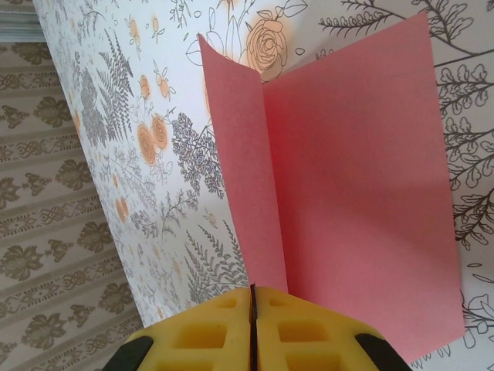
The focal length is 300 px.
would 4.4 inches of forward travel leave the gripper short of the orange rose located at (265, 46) No
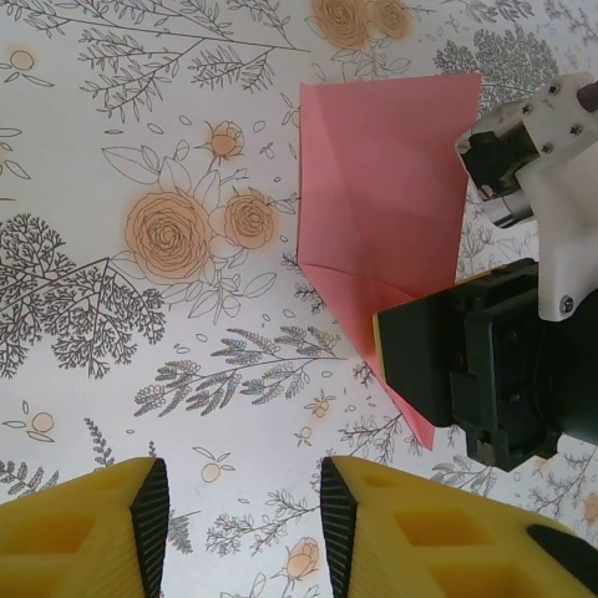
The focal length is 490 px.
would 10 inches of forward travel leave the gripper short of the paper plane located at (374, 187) No
